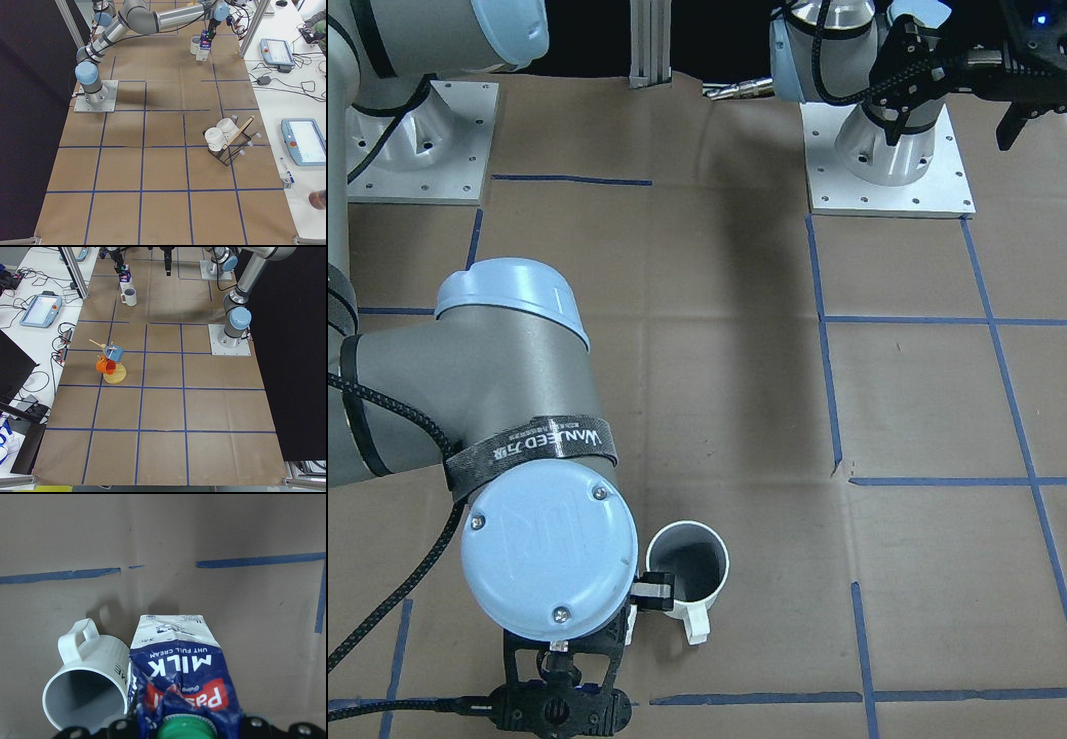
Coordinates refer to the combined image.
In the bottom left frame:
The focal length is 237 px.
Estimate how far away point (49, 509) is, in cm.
25.9
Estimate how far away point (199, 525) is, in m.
0.272
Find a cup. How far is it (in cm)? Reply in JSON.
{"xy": [88, 690], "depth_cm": 30.2}
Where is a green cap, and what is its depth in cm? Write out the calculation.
Location: (184, 730)
Opposite edges: (160, 727), (211, 727)
Apparent size = 211 − 160 = 51 px
Actual size ≈ 2.6 cm
Depth = focal length × actual size / apparent size = 237 × 2.6 / 51 = 12.1 cm
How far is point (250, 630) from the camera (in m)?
0.314
